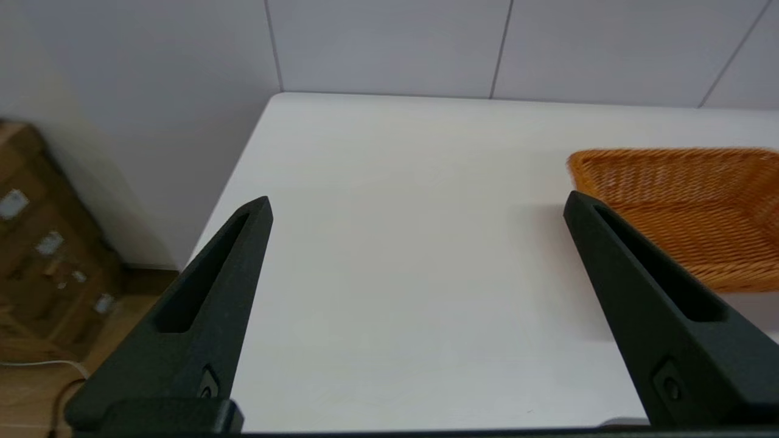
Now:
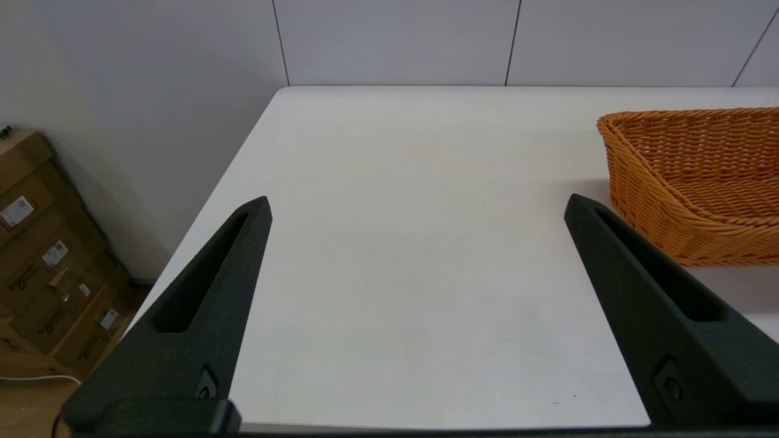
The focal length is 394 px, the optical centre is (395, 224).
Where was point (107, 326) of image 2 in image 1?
[101, 310]
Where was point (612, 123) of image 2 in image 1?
[581, 160]
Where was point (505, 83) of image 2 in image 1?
[490, 95]
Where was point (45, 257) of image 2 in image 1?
[40, 247]
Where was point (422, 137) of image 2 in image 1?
[409, 154]
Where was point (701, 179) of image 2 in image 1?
[657, 209]
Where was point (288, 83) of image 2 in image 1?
[282, 88]
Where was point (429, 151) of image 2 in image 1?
[416, 170]
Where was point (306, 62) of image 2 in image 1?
[299, 71]
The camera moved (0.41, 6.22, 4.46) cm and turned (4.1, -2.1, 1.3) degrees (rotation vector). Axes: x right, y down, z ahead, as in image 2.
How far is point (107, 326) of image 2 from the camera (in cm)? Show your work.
Same point in image 1: (101, 310)
Lens distortion: small
Corrected for the turn = (101, 310) rotated by (-4.1, 2.1, -1.3) degrees = (120, 344)
Shift in y = 344 - 326 = 18 px
Pixels from centre = 344 - 224 = 120 px
Depth = (focal length * move down - pixels from centre * move ahead) / shift = (394 * 6.22 - 120 * 4.46) / 18 = (2450.68 - 535.2) / 18 = 1915.48 / 18 = 106.4 cm
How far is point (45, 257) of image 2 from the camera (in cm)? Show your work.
Same point in image 1: (40, 247)
Lens distortion: small
Corrected for the turn = (40, 247) rotated by (-4.1, 2.1, -1.3) degrees = (64, 282)
Shift in y = 282 - 257 = 25 px
Pixels from centre = 282 - 224 = 58 px
Depth = (focal length * move down - pixels from centre * move ahead) / shift = (394 * 6.22 - 58 * 4.46) / 25 = (2450.68 - 258.68) / 25 = 2192 / 25 = 87.7 cm
